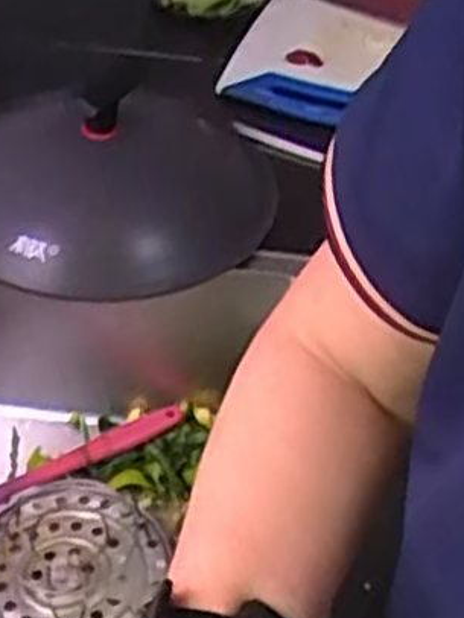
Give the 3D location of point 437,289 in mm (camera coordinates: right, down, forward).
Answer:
(66, -6, 327)

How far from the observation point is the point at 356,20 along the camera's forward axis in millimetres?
1064

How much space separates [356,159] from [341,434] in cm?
10.8

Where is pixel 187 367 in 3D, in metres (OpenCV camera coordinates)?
(-0.042, 0.056, 0.956)

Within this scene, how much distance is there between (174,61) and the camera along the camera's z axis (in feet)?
3.207

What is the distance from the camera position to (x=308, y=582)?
378 millimetres

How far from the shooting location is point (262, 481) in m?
0.387

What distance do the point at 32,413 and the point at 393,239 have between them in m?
0.628

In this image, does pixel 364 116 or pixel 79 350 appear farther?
pixel 79 350

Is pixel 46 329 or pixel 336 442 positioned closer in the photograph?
pixel 336 442

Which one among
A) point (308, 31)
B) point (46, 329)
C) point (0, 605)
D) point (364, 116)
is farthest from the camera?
point (308, 31)

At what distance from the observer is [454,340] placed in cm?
32.3

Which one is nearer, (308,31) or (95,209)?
(95,209)

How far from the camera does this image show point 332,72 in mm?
1025

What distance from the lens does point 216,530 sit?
0.385 meters

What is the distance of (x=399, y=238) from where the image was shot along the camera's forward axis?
0.341 metres

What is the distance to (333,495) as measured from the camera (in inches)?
15.41

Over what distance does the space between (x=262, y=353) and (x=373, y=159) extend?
10.2 centimetres

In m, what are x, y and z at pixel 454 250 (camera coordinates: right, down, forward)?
(0.067, -0.018, 0.310)

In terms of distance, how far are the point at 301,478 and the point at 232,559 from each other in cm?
4.1

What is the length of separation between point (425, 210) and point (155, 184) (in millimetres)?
533

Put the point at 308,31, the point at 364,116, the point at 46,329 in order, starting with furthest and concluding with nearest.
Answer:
1. the point at 308,31
2. the point at 46,329
3. the point at 364,116
